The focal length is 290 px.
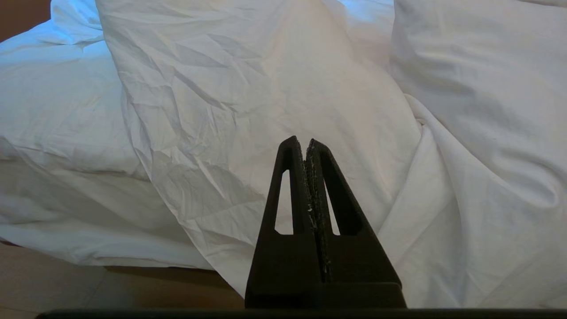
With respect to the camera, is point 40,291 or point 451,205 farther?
point 40,291

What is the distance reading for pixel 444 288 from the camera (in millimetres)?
251

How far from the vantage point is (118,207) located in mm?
455

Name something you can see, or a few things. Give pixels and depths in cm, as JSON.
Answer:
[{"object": "floor", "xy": [67, 284], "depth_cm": 79.2}]

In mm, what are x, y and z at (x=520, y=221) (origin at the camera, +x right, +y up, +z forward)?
(183, -47, 220)

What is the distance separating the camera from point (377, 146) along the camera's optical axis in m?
0.28

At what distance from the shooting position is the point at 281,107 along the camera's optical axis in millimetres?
300

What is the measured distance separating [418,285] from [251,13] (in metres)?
0.37

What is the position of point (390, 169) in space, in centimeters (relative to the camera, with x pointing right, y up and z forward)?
(10.1, -0.8, 27.3)

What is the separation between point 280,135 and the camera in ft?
0.97

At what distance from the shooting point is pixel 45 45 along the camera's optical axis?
57.2 cm

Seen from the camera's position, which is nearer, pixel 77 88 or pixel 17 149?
pixel 17 149

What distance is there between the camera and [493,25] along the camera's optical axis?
0.915 ft

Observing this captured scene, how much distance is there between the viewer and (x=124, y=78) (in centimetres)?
38.5

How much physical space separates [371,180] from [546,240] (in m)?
0.14

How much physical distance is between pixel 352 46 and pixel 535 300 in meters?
0.29

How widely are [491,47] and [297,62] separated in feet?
0.62

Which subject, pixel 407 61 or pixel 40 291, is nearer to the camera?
pixel 407 61
